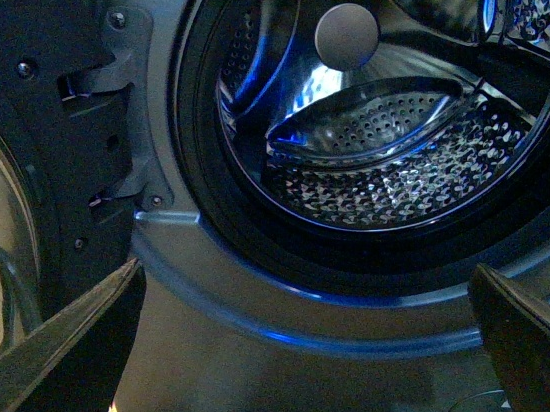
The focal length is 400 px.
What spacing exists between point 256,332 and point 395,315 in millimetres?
143

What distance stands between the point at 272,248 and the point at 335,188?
36.2 cm

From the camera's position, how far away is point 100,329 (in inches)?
3.01

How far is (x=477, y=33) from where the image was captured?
66.8 centimetres

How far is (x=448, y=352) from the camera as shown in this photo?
43.4 centimetres

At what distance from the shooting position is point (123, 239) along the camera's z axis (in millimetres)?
319

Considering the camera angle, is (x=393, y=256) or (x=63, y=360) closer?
(x=63, y=360)

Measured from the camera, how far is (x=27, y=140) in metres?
0.212

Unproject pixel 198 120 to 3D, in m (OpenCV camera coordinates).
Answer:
(-0.059, -0.066, 0.305)

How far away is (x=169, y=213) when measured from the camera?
35.0 centimetres

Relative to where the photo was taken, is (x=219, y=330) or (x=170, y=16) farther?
(x=219, y=330)

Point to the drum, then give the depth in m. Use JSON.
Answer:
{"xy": [397, 173], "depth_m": 0.721}

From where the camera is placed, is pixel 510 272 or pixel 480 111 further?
pixel 480 111

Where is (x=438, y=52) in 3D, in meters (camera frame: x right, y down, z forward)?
(0.284, -0.267, 0.691)

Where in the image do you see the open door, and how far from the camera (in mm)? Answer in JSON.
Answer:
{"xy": [7, 153], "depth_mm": 202}

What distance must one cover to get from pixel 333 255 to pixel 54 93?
11.47 inches

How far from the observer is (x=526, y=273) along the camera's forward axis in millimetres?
390

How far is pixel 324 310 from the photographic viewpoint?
0.408 metres

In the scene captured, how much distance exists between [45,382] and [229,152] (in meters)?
0.329
